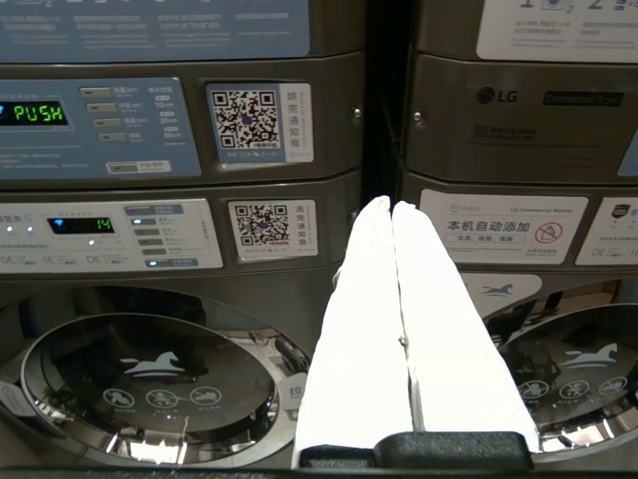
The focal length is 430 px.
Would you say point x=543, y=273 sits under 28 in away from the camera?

yep

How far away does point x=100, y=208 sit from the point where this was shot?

50.1 cm

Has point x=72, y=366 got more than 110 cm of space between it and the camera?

nope

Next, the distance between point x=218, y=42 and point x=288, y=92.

7.4 cm

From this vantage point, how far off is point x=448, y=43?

39.1 cm

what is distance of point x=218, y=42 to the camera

39.3 cm

